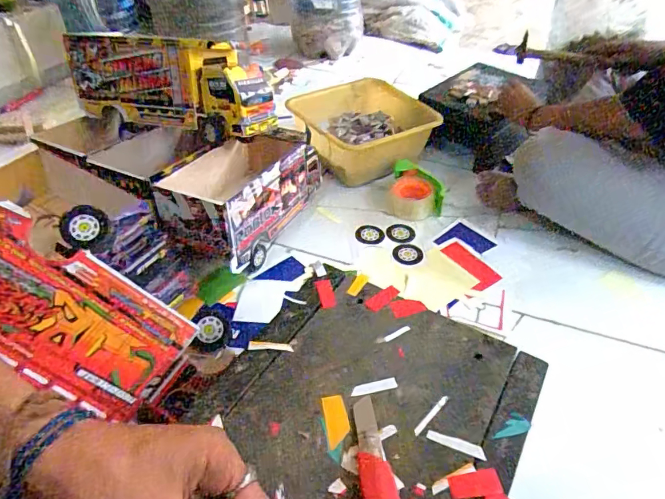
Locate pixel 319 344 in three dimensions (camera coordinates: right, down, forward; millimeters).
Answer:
(-12, 97, 475)

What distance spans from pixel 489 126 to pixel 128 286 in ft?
2.577

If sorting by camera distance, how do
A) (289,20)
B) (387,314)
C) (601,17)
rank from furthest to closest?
1. (289,20)
2. (601,17)
3. (387,314)

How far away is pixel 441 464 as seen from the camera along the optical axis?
379 millimetres

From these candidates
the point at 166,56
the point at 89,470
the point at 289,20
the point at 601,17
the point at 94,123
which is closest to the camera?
the point at 89,470

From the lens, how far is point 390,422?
40.7 centimetres

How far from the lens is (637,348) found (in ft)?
2.247

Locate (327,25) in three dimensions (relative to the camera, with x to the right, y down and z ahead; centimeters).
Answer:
(-1.2, -70.0, 144.2)

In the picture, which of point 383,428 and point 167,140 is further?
point 167,140

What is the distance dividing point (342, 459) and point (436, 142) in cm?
80.4

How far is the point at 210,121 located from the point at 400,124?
0.473 meters

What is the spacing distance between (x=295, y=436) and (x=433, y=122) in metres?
0.760

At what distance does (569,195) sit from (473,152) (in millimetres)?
234

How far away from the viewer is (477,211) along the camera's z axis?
0.929m

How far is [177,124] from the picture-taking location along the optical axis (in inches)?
31.48

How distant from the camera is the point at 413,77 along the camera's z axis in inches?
57.78

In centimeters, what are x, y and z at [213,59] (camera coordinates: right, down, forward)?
(-18.9, -30.5, 75.4)

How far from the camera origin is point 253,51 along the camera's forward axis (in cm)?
166.0

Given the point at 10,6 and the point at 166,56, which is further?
the point at 10,6

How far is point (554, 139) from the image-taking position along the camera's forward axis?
0.816 metres

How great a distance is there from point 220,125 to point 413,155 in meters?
0.421

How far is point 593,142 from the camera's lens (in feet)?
2.535

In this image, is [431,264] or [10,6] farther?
[10,6]
